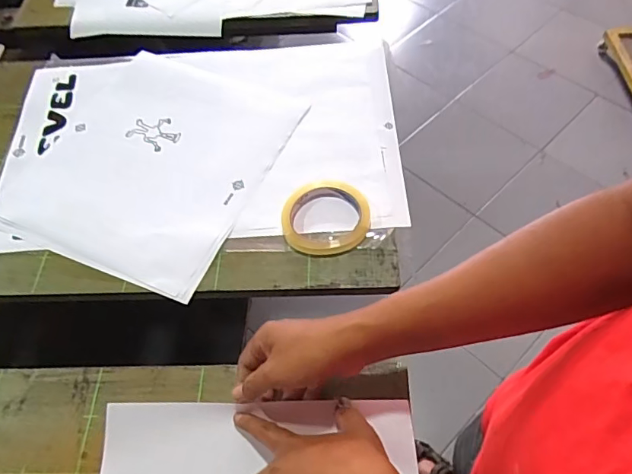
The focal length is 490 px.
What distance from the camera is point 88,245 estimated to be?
22.78 inches

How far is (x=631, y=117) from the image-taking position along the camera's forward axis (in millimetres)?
1838

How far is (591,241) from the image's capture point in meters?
0.341

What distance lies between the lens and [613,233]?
33.8 centimetres

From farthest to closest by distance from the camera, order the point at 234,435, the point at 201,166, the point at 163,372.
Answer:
the point at 201,166, the point at 163,372, the point at 234,435

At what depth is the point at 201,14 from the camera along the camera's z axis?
2.626 feet

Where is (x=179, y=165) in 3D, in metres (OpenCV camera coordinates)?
(-0.171, -0.089, 0.636)

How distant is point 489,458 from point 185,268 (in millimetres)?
361

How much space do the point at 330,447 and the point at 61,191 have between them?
47.2cm

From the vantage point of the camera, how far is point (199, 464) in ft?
1.425

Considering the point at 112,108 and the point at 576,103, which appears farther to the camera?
the point at 576,103

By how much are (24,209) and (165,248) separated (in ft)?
0.617

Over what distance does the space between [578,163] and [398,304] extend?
1671mm

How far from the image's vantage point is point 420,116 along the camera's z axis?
195.9 cm

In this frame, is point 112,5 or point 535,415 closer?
point 535,415

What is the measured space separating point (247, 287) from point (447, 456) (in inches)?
35.32

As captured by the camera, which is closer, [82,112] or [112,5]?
[82,112]

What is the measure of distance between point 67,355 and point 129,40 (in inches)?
29.06

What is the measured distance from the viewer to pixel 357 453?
0.334 meters

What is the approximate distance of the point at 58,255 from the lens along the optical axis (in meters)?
0.575

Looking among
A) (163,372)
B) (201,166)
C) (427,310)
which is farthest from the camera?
(201,166)

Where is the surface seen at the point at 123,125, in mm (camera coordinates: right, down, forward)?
(-255, -147, 676)

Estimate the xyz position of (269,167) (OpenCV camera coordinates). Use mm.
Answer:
(-57, -85, 622)
